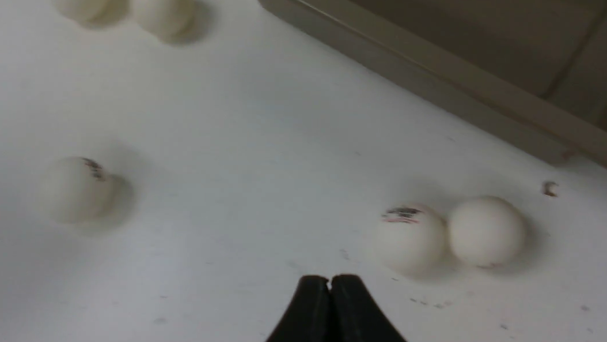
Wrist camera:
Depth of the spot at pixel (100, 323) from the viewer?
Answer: 12.0 inches
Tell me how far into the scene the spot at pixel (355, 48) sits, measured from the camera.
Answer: 12.8 inches
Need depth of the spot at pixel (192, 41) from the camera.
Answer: 14.7 inches
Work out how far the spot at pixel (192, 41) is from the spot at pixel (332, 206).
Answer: 6.2 inches
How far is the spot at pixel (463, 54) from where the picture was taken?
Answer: 13.8 inches
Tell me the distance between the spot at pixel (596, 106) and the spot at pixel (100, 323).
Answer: 13.0 inches
